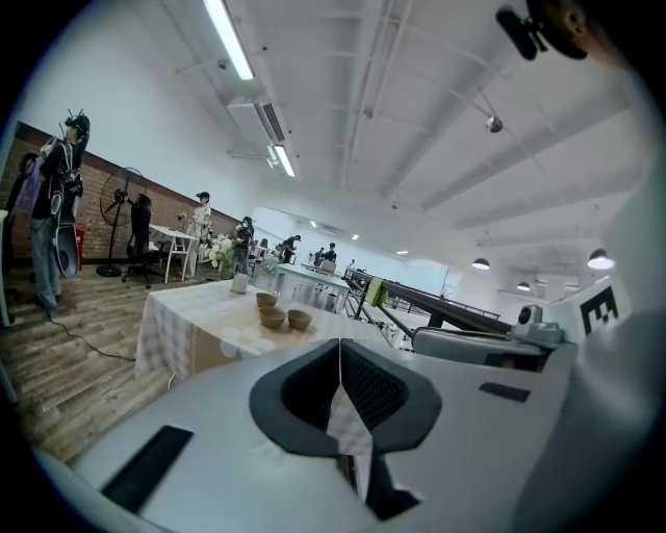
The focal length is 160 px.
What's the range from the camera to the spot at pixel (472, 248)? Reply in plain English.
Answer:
Somewhere near 3.91 metres.
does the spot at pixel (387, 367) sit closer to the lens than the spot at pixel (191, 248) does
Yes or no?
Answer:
yes
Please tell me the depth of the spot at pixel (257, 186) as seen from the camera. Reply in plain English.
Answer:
3.91 metres, roughly.
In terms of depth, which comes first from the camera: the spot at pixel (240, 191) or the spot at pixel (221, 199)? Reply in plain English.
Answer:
The closer one is the spot at pixel (221, 199).
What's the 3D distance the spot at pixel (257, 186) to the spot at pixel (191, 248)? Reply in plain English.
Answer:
That's roughly 2.72 metres.
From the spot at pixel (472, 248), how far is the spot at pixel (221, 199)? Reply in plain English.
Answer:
About 6.95 metres, straight-line.
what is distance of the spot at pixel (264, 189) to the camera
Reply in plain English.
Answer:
Estimated at 4.04 metres.
